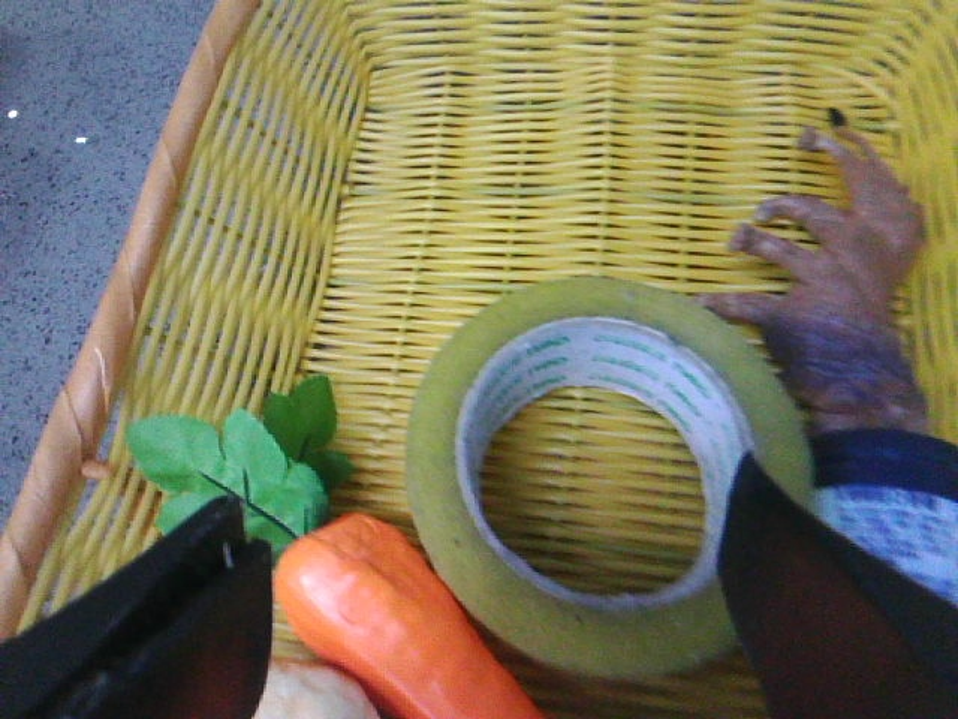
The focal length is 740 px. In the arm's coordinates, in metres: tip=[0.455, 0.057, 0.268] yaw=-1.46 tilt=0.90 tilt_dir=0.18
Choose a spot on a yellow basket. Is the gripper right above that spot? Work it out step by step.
Yellow basket: pixel (374, 165)
Spot straight below the gripper: (527, 636)
Gap right in the image: about -0.058 m
Gap up in the image: about 0.198 m
Image right, in the arm's axes = (cos(yaw), sin(yaw)) = (cos(-1.46), sin(-1.46)) = (0.111, -0.994)
Image up, in the arm's axes = (-sin(yaw), cos(yaw)) = (0.994, 0.111)
Move = gap right * image right + gap up * image up = -0.058 * (0.111, -0.994) + 0.198 * (0.994, 0.111) = (0.190, 0.080) m
Goal = tip + move = (0.455, 0.057) + (0.190, 0.080) = (0.645, 0.137) m
Length of the move = sqrt(0.190^2 + 0.080^2) = 0.206 m
Lined up (within 0.02 m)? 0.206 >= 0.02, so no
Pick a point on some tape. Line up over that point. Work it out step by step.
Tape: pixel (636, 340)
Spot straight below the gripper: (527, 636)
Gap right in the image: about 0.039 m
Gap up in the image: about 0.084 m
Image right, in the arm's axes = (cos(yaw), sin(yaw)) = (cos(-1.46), sin(-1.46)) = (0.111, -0.994)
Image up, in the arm's axes = (-sin(yaw), cos(yaw)) = (0.994, 0.111)
Move = gap right * image right + gap up * image up = 0.039 * (0.111, -0.994) + 0.084 * (0.994, 0.111) = (0.088, -0.029) m
Goal = tip + move = (0.455, 0.057) + (0.088, -0.029) = (0.543, 0.028) m
Length of the move = sqrt(0.088^2 + (-0.029)^2) = 0.093 m
Already lined up (within 0.02 m)? 0.093 >= 0.02, so no
